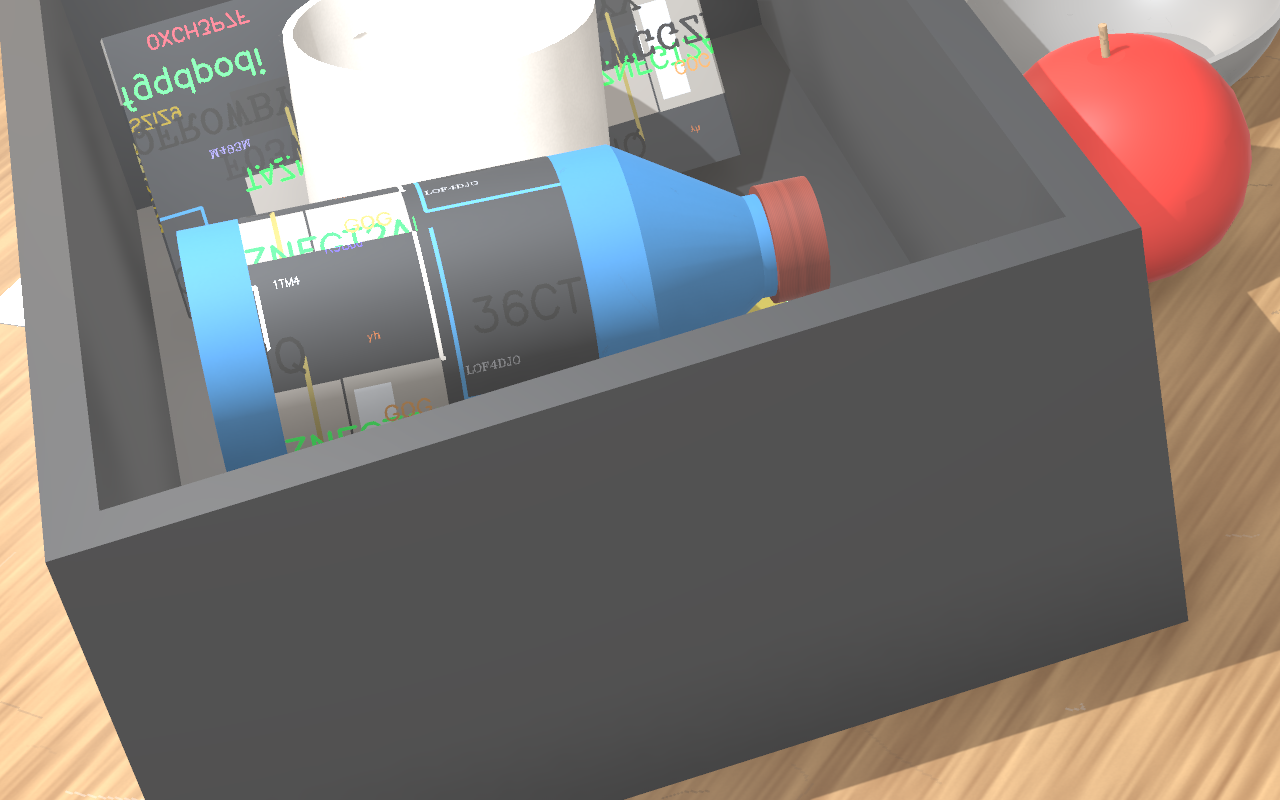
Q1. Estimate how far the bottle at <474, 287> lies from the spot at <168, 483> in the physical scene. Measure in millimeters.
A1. 187

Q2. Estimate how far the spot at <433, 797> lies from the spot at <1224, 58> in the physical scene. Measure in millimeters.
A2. 358

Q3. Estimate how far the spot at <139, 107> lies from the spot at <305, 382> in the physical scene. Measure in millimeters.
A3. 257

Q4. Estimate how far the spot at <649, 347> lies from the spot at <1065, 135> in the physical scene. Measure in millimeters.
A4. 120

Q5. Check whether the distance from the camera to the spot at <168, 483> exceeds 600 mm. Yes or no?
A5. Yes.

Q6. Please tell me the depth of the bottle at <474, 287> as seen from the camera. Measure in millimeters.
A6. 660

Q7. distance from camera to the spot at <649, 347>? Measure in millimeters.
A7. 646

